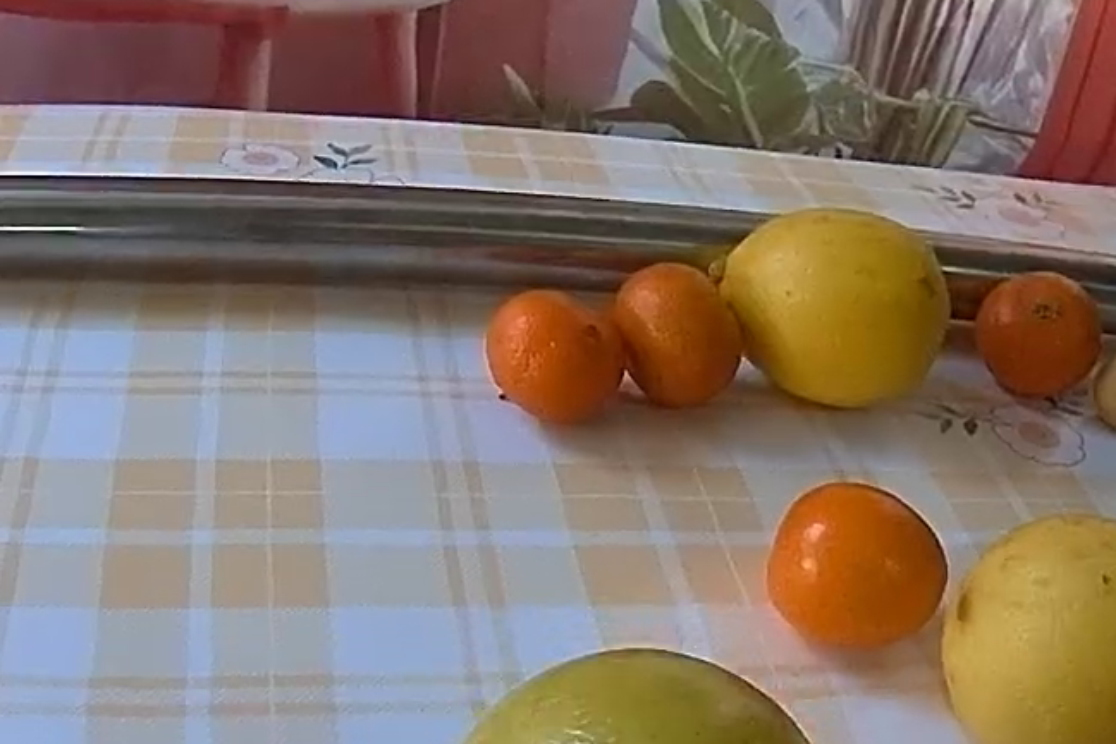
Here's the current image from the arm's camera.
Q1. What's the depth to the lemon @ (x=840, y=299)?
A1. About 328 millimeters from the camera.

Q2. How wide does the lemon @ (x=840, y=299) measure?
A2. Around 56 millimeters, I'd say.

